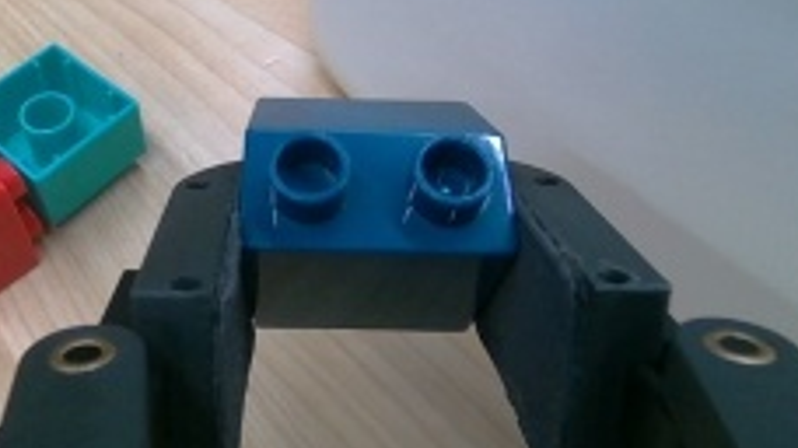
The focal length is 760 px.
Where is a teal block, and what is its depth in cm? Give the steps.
Pixel: (54, 117)
Edge pixels: (14, 70), (107, 183)
Size in the image = sqrt((107 - 14)^2 + (183 - 70)^2) = 146 px
Physical size ≈ 3.6 cm
Depth = focal length * physical size / size in the image = 760 * 3.6 / 146 = 18.7 cm
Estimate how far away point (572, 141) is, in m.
0.136
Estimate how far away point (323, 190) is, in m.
0.091
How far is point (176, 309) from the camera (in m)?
0.071
